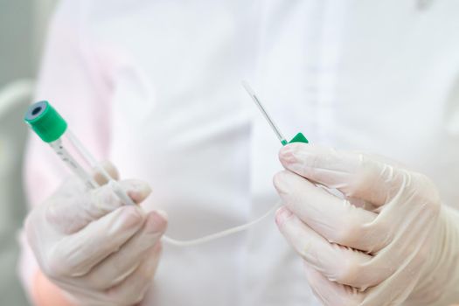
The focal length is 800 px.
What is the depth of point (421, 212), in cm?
48.1
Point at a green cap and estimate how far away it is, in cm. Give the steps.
Position in the image: (45, 121)
Endpoints: (31, 105), (60, 135)
Apparent size = sqrt((60 - 31)^2 + (135 - 105)^2) = 42 px
True size ≈ 2.5 cm
Depth = focal length * true size / apparent size = 800 * 2.5 / 42 = 47.6 cm
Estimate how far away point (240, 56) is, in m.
0.562
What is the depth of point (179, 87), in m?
0.567
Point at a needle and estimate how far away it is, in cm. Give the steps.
Position in the image: (264, 112)
Endpoints: (243, 80), (285, 144)
Apparent size = sqrt((285 - 243)^2 + (144 - 80)^2) = 77 px
True size ≈ 4.5 cm
Depth = focal length * true size / apparent size = 800 * 4.5 / 77 = 46.8 cm
